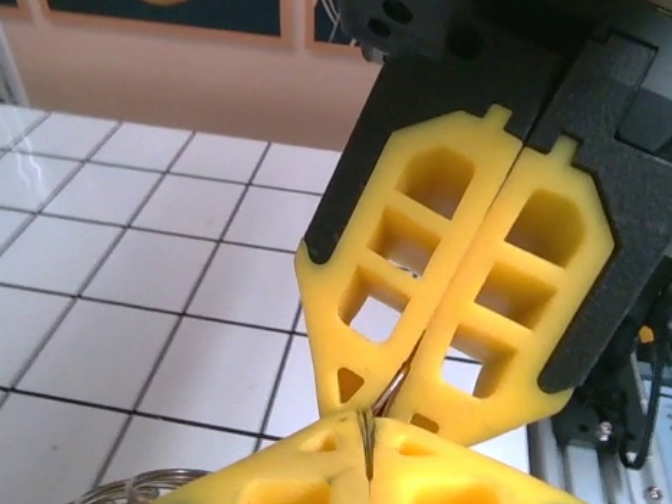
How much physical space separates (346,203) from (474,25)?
0.124 feet

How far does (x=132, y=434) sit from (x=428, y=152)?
0.398 m

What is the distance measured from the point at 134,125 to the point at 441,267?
2.371ft

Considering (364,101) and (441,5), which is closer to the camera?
(441,5)

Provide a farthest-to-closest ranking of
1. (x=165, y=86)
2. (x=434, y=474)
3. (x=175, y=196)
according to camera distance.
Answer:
(x=165, y=86) > (x=175, y=196) > (x=434, y=474)

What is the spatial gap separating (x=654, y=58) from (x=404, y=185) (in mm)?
44

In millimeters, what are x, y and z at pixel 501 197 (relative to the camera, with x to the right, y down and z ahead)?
(27, -9, 92)

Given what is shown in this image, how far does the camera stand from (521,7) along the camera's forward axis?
0.092 metres

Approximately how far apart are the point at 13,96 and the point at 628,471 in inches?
34.61

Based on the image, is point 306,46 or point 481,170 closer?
point 481,170

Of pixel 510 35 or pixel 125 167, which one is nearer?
pixel 510 35

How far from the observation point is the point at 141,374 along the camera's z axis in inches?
18.25

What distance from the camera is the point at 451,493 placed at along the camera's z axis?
2.86 inches

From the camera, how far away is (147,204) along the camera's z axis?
623 mm

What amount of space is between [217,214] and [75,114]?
0.301 metres

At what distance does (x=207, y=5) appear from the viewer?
2.277 feet

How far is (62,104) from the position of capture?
32.20 inches

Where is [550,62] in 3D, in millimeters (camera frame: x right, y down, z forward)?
(35, -31, 91)

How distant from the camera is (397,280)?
9.6 cm

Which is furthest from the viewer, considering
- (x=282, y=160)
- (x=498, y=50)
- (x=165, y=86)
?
(x=165, y=86)

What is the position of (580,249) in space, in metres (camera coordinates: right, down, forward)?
(0.039, 0.000, 0.089)

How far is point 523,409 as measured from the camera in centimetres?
9.3

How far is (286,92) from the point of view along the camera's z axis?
2.439 ft
